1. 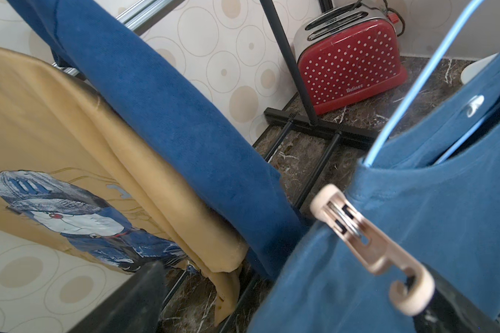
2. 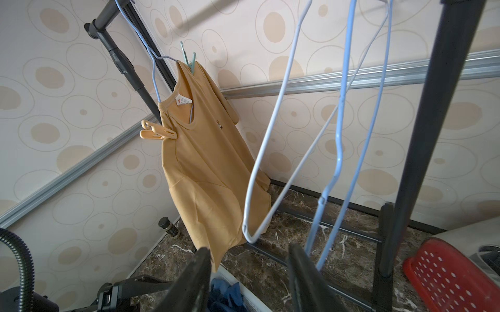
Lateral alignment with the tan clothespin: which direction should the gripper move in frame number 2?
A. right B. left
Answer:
B. left
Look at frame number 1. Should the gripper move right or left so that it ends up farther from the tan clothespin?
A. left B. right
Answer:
A. left
